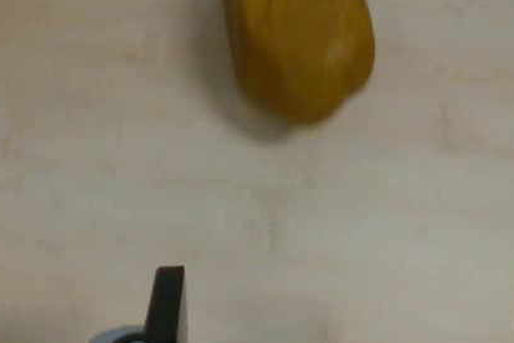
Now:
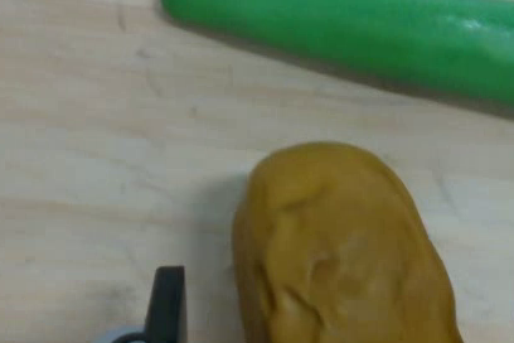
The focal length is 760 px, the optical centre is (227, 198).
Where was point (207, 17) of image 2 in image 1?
out of view
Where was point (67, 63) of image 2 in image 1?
out of view
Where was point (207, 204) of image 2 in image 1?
out of view
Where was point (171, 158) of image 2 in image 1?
out of view
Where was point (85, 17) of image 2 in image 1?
out of view
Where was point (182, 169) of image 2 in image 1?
out of view
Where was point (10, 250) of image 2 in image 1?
out of view
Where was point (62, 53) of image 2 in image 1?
out of view
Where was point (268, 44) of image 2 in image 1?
out of view
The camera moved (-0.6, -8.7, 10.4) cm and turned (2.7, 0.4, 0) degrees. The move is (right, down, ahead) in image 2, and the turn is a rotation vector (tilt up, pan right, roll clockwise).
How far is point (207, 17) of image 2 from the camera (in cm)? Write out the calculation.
Match in image 1: out of view, so can't triangulate
Depth by eye ≈ 26.2 cm
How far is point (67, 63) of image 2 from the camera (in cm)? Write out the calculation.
Match in image 1: out of view, so can't triangulate
Depth by eye ≈ 25.1 cm
